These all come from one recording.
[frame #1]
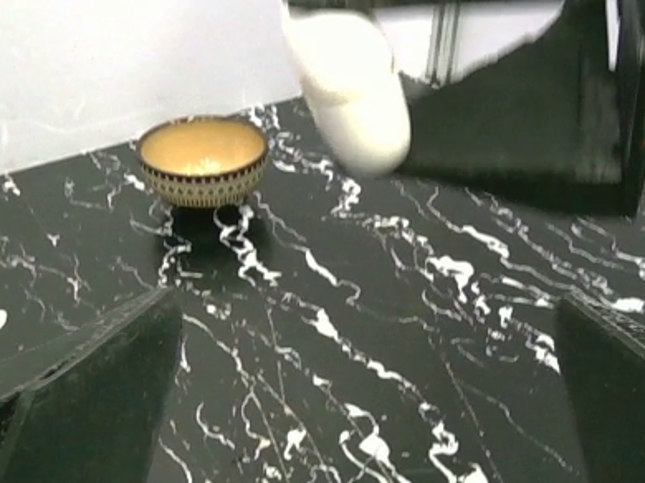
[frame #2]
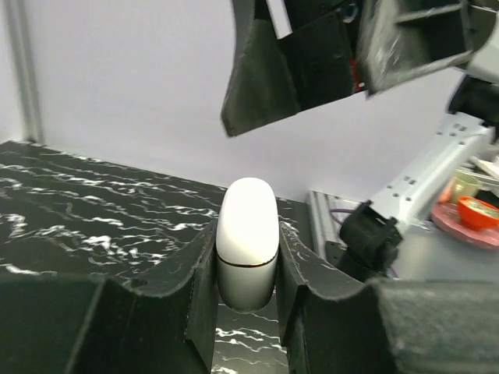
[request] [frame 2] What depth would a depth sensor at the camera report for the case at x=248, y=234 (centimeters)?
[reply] 10.3
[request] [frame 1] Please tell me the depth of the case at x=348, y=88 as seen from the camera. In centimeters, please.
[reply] 14.9
